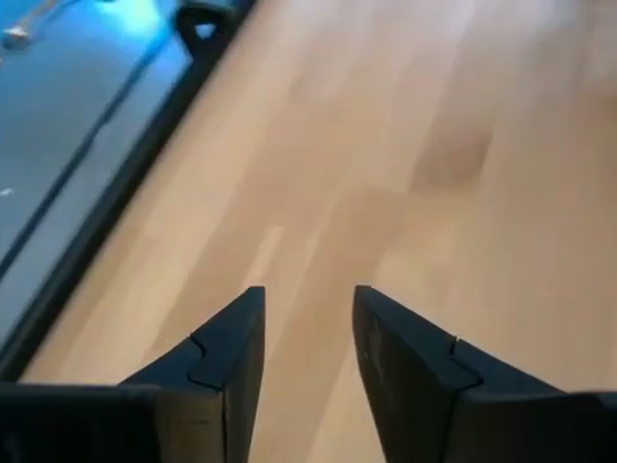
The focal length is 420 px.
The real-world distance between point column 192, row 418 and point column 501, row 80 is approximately 40 centimetres.
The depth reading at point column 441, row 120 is 36 centimetres.
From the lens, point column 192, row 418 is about 4 centimetres away.
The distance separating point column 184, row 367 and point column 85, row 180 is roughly 187 centimetres.
